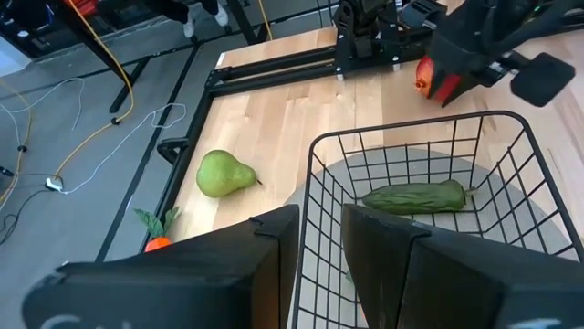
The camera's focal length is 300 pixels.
Input: checking depth order, the surface at x=304, y=94 or the red apple @ x=428, y=79 nearer the camera?
Output: red apple @ x=428, y=79
Input: I'd like the distance from the camera to the green cucumber @ x=415, y=196. Give it in m. Leave out the unit.
Output: 0.39
Input: I'd like to know how much farther the surface at x=189, y=18 is than the surface at x=21, y=272 from where the camera is. Give it in m. Leave out the unit.
Output: 1.28
